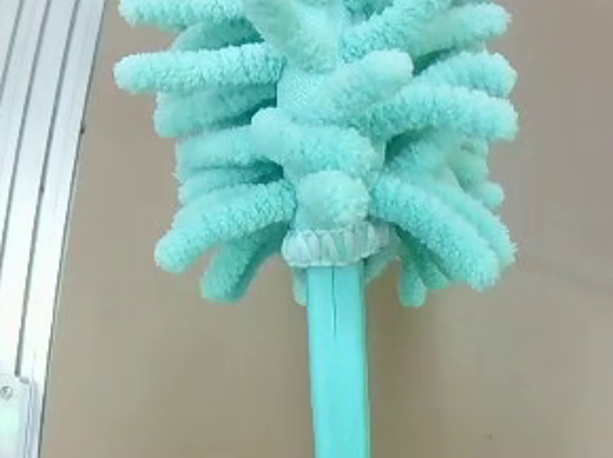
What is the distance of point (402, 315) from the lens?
436 mm

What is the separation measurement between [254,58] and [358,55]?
0.02 m

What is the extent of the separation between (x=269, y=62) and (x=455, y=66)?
0.03 m

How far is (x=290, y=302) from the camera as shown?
1.468 feet

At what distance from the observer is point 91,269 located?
0.47 metres

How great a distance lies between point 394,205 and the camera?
117 mm

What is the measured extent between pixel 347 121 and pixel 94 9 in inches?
23.88

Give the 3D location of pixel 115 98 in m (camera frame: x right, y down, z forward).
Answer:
(-0.123, -0.088, 0.483)

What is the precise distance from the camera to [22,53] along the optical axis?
2.168ft

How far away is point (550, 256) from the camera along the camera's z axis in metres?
0.43

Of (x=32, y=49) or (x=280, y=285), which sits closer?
(x=280, y=285)

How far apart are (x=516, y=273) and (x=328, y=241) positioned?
340mm

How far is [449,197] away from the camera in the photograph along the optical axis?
12.0cm

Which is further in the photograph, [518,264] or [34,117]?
[34,117]

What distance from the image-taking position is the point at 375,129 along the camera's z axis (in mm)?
116

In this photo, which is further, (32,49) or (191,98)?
(32,49)

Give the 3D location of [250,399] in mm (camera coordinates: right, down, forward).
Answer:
(-33, 101, 442)

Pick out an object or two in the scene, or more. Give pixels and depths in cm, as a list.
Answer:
- handle (339,406): 11.8 cm
